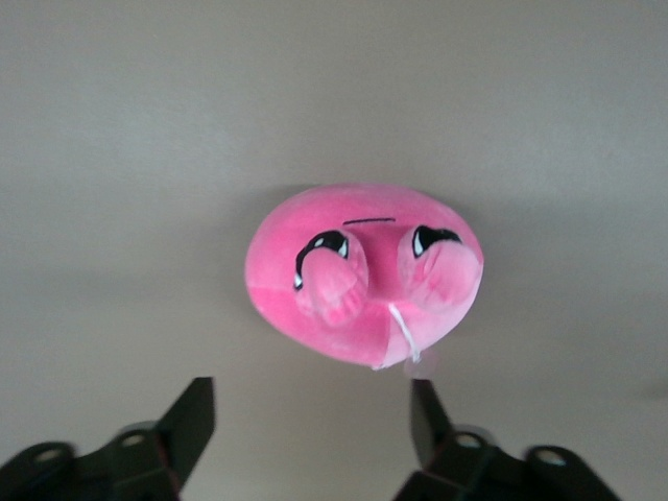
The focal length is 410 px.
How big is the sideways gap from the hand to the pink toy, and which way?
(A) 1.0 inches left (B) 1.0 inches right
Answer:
(B) 1.0 inches right
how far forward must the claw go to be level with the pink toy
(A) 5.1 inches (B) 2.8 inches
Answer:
(B) 2.8 inches
